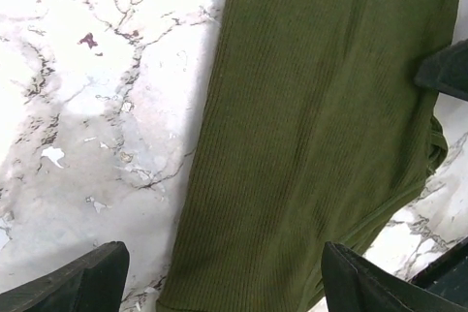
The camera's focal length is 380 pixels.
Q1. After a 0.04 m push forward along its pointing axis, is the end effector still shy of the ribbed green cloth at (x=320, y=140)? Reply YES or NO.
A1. YES

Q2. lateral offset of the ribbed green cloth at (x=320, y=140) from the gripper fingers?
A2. right: 0.049 m

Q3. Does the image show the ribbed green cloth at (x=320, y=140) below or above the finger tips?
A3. above

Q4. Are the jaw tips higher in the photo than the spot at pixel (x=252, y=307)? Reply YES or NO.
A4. YES

